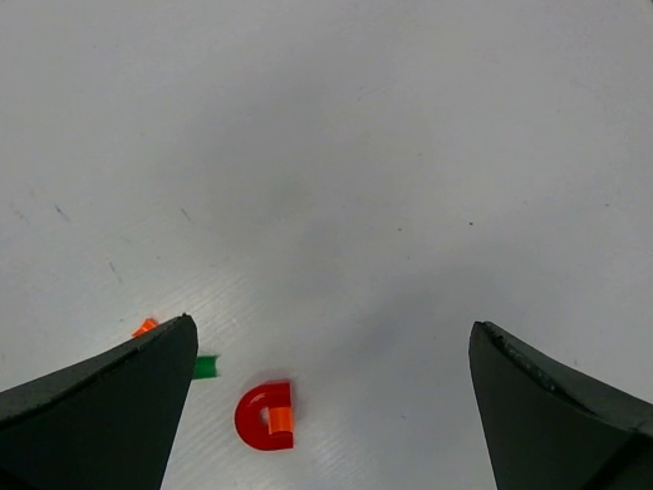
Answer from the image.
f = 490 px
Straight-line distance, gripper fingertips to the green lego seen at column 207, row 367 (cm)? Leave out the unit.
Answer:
22.5
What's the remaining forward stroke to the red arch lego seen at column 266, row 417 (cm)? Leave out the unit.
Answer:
5.6
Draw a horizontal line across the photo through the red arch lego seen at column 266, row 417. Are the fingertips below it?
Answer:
no
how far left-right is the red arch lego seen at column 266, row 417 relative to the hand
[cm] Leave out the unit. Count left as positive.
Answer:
5.4
